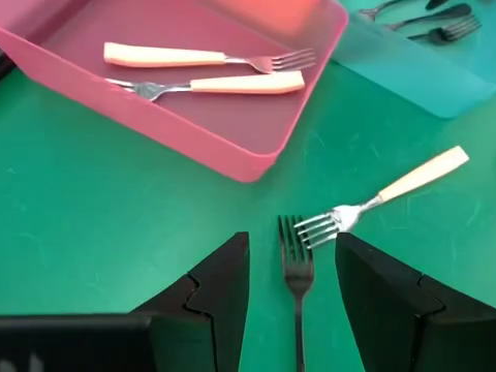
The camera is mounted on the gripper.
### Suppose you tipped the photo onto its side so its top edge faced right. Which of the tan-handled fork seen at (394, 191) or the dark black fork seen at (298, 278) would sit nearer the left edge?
the dark black fork

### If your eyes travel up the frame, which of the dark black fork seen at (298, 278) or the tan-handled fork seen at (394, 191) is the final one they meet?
the tan-handled fork

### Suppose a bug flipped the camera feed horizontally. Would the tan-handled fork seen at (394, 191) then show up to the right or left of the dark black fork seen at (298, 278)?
left

